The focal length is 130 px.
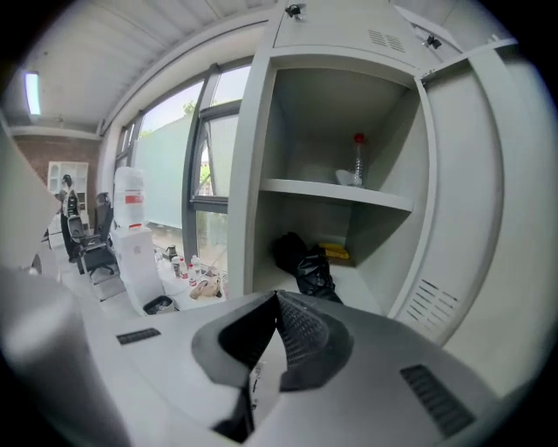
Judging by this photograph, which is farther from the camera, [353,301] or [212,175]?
[212,175]

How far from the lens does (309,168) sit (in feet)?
1.576

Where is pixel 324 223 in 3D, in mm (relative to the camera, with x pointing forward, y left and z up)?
(527, -189, 3)

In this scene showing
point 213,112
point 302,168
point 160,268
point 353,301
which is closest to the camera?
point 353,301

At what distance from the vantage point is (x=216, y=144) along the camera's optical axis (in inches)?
39.66

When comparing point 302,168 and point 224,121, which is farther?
point 224,121

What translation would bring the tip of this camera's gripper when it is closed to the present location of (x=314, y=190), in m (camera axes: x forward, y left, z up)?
(0.090, -0.062, 0.104)

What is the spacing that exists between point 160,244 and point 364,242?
1.964 m

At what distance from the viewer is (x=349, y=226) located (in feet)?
1.650

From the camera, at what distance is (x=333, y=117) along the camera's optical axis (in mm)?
290

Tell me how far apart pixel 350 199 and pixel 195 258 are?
1.222 m

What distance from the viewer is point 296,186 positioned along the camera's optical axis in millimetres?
201

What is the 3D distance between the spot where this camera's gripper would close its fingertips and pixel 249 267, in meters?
0.098

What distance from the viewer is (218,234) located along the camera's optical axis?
1.100 metres

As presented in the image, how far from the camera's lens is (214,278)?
3.233ft

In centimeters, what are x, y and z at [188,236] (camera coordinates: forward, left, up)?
(107.6, 83.5, -11.5)

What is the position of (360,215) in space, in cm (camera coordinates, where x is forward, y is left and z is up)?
(40.6, -27.8, 2.9)

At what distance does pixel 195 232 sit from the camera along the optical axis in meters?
1.144

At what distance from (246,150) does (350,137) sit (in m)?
0.434

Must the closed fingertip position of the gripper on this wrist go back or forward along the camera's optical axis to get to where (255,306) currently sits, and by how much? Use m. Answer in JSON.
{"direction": "back", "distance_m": 0.028}

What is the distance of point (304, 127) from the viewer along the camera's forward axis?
0.367 metres

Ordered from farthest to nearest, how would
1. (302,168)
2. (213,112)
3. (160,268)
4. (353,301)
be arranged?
(160,268) > (213,112) > (302,168) > (353,301)

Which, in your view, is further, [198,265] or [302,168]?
[198,265]

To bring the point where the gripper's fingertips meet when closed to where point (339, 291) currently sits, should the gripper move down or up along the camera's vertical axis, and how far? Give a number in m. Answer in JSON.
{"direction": "down", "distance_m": 0.096}

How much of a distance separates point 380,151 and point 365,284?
0.352 m

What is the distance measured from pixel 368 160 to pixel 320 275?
0.381 metres

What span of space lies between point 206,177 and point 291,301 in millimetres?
1304
